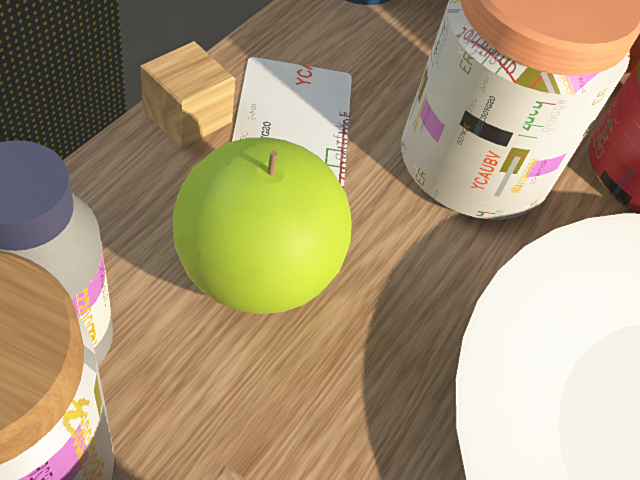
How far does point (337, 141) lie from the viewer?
36.4 centimetres

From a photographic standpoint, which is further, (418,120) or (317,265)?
(418,120)

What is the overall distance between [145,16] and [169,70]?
135.4 centimetres

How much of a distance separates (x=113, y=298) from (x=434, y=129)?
150mm

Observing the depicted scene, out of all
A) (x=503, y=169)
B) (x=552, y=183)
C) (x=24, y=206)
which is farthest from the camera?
(x=552, y=183)

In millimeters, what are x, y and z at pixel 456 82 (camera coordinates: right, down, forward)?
(54, -62, 299)

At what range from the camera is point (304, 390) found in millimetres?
287

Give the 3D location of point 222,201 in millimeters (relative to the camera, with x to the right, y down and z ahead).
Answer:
(-34, -13, 260)

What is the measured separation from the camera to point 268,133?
0.360m

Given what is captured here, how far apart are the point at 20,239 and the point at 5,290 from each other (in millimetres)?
27

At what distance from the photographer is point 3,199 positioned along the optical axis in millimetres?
208

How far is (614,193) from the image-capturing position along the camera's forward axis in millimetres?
365

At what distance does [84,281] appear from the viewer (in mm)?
235

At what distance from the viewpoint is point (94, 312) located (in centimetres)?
25.3

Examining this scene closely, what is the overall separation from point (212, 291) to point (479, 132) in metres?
0.124

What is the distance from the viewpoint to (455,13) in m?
0.296

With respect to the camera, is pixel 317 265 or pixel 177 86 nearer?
pixel 317 265
